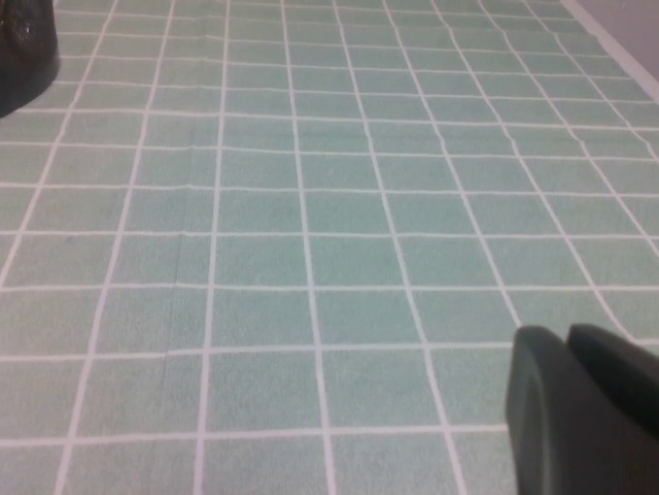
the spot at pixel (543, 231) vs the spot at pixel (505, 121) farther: the spot at pixel (505, 121)
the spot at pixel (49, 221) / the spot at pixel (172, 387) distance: 5.0 inches
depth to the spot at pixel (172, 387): 9.9 inches
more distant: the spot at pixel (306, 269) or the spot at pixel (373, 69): the spot at pixel (373, 69)
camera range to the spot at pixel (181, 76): 17.6 inches
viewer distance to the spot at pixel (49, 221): 12.7 inches
